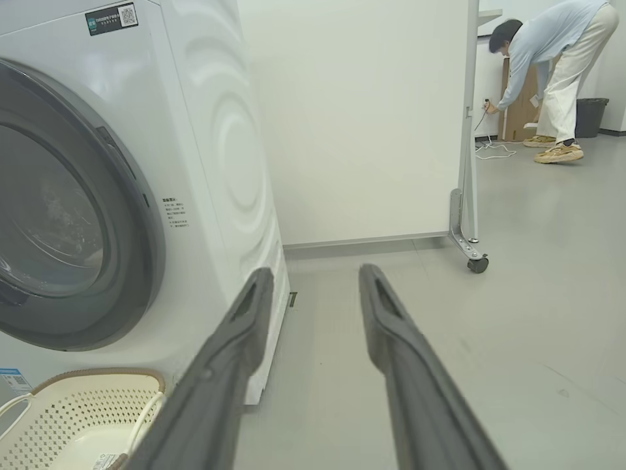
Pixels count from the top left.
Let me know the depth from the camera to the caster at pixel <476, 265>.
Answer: 98.5cm from the camera.
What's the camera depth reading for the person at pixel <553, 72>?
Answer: Roughly 207.2cm from the viewpoint.
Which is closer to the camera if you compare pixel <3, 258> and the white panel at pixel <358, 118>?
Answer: Pixel <3, 258> is closer to the camera.
